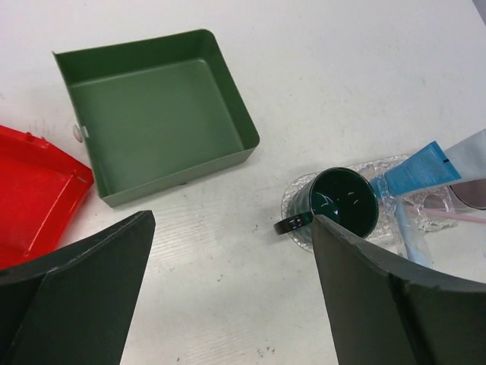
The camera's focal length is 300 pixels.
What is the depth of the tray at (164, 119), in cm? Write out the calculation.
Actual size ~ 19.1 cm
Opposite edges: (139, 41), (184, 183)
Apparent size = sqrt((184 - 139)**2 + (183 - 41)**2) = 149 px
Depth = focal length * actual size / apparent size = 300 * 19.1 / 149 = 38.5 cm
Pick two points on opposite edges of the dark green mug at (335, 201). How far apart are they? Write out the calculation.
Actual size ~ 10.2 cm
Opposite edges: (292, 199), (378, 203)
Apparent size = sqrt((378 - 292)**2 + (203 - 199)**2) = 86 px
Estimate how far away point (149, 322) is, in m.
0.342
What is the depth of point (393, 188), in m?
0.362
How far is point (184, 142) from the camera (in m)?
0.410
